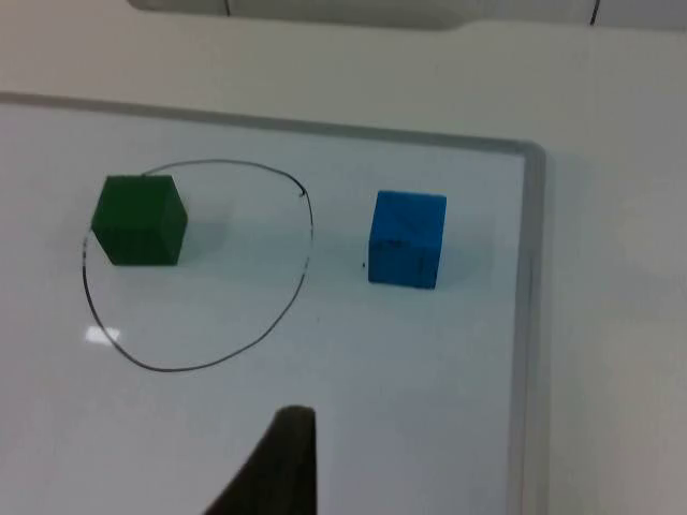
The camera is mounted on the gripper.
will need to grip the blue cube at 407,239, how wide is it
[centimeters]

about 4.8 cm

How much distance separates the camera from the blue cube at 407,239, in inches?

about 16.9 in

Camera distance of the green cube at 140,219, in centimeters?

about 45.5 cm

